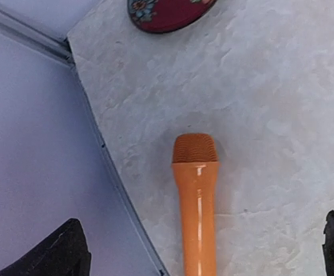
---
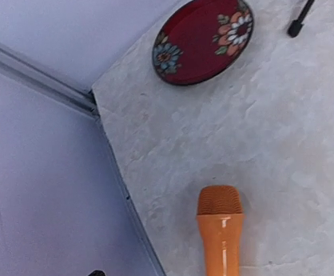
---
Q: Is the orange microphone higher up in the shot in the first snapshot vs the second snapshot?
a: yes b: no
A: a: yes
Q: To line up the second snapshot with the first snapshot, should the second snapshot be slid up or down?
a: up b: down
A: a: up
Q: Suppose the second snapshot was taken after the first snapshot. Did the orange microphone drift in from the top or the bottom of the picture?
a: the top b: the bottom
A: a: the top
